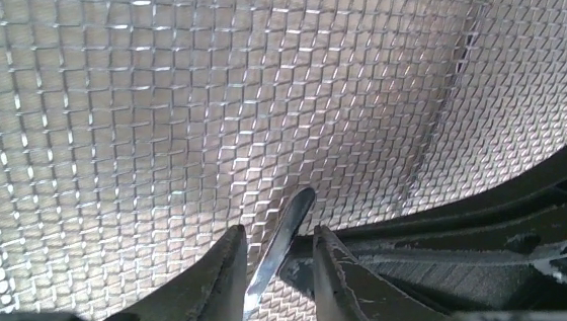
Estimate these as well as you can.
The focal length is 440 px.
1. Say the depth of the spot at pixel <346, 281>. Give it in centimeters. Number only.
9
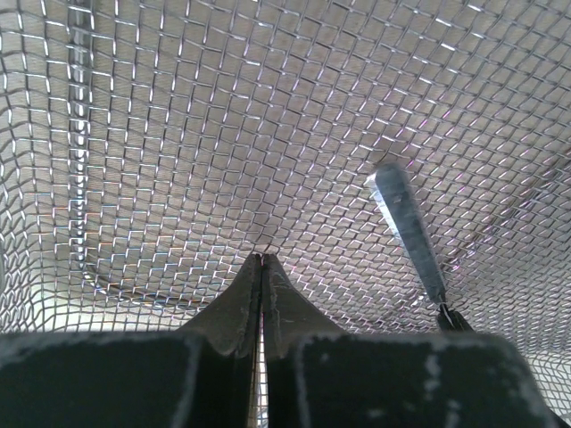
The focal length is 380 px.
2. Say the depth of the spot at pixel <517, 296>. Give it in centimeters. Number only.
21
